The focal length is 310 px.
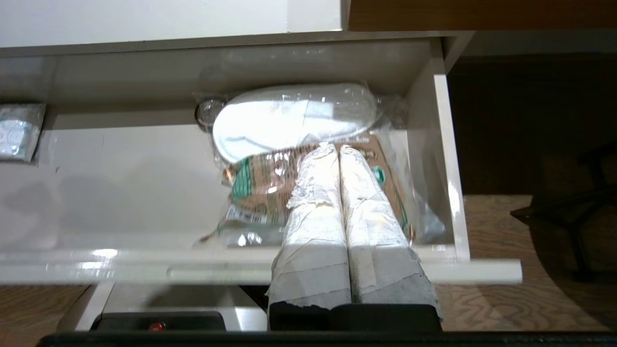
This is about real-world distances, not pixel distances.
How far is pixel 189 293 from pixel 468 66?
40.20 inches

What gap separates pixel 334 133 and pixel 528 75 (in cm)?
83.1

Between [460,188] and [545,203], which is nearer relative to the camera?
[460,188]

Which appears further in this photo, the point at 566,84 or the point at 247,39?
the point at 566,84

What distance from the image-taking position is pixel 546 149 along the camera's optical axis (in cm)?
91.2

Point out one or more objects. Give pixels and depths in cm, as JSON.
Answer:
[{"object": "brown-and-green printed bag", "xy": [260, 185], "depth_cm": 46.3}]

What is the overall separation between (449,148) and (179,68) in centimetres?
39.1

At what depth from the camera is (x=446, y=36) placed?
395 mm

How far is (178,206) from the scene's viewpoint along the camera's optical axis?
533 millimetres

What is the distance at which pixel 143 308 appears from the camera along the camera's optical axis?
62.0 cm

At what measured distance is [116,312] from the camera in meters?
0.616

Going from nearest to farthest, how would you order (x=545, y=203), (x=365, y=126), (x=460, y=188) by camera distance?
1. (x=460, y=188)
2. (x=365, y=126)
3. (x=545, y=203)

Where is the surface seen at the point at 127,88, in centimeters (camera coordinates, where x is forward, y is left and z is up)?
(51.1, 30.5, 14.5)

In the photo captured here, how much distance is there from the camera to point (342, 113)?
0.509m

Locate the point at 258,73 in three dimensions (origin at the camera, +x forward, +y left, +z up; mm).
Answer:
(472, 80, 155)

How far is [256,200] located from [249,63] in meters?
0.197

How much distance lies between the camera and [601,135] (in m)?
0.918

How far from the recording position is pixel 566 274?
0.845 m
